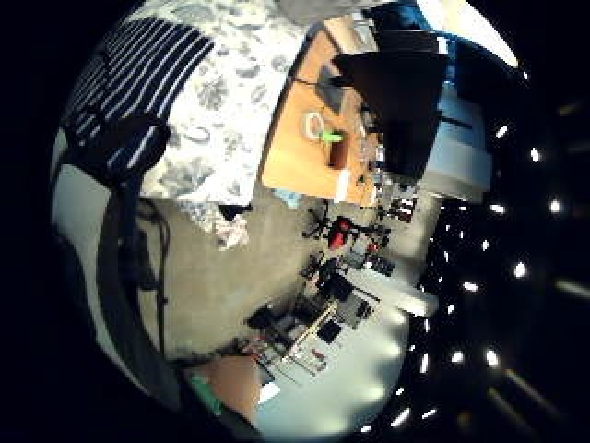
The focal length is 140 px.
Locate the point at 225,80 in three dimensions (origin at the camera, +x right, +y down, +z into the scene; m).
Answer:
(-0.155, -0.262, 0.223)

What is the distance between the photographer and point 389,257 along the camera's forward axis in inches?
171.99

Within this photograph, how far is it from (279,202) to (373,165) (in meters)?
0.99

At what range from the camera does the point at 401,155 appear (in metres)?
0.83

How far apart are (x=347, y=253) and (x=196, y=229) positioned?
12.425 feet

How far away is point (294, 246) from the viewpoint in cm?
185.8

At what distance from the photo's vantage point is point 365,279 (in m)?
3.13

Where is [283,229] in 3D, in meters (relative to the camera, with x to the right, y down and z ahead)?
(-0.168, 0.317, 1.594)

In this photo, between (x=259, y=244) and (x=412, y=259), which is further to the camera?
(x=412, y=259)

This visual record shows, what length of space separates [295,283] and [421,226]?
15.433 feet

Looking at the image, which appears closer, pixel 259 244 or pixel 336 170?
pixel 336 170

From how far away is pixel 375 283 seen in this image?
9.769 ft

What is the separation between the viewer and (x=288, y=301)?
2.24 meters

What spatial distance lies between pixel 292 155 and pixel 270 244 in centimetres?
120.9

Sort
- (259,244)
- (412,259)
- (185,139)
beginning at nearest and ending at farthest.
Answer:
(185,139)
(259,244)
(412,259)

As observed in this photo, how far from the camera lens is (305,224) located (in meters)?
1.92

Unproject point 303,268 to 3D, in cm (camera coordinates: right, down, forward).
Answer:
(9.2, 112.4, 226.3)

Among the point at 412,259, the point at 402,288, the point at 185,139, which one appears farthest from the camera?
the point at 412,259

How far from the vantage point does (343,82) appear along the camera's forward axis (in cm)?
46.2

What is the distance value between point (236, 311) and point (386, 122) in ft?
7.26

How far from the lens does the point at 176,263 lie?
774 mm

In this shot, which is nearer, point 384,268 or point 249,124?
point 249,124

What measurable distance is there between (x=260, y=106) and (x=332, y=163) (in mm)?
452
